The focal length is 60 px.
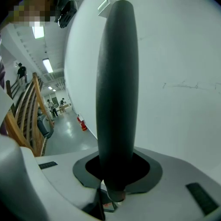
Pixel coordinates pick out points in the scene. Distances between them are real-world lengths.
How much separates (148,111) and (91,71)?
444 mm

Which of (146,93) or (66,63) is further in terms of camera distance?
(66,63)

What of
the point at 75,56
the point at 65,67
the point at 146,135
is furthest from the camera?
the point at 65,67

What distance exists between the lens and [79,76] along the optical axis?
2.296ft

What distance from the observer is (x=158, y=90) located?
0.479ft

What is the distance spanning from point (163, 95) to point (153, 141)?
0.187 meters

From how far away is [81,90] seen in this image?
0.787 meters

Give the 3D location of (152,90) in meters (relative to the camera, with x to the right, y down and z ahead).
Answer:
(0.120, -0.058, 0.160)

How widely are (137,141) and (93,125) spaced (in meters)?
0.730

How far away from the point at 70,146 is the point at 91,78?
145.1 cm

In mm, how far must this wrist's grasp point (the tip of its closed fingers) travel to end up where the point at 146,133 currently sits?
192

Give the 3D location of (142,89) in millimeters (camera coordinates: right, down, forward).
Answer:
(100, -67, 185)

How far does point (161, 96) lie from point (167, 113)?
0.173ft

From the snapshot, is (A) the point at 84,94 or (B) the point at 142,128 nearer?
(B) the point at 142,128

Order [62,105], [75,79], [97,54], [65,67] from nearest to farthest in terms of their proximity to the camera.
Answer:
1. [97,54]
2. [75,79]
3. [65,67]
4. [62,105]

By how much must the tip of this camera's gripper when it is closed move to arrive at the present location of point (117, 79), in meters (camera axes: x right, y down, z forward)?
(-0.004, -0.074, -0.066)

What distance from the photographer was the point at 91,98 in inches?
23.13

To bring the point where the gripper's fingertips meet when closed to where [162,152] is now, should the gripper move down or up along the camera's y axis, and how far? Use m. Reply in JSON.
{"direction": "down", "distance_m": 0.122}

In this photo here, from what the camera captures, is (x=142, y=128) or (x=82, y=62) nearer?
(x=142, y=128)

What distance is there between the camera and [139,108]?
0.219 meters

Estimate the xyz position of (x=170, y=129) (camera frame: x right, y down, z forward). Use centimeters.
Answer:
(18.3, 5.9, 14.6)

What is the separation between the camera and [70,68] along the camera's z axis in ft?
3.581

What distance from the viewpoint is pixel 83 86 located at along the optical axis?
2.237ft

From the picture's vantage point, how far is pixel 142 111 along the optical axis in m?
0.213

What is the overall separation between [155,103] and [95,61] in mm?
390

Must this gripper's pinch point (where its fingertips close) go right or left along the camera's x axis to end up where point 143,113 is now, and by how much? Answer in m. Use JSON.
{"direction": "right", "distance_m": 0.109}

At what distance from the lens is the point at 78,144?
123.2 centimetres
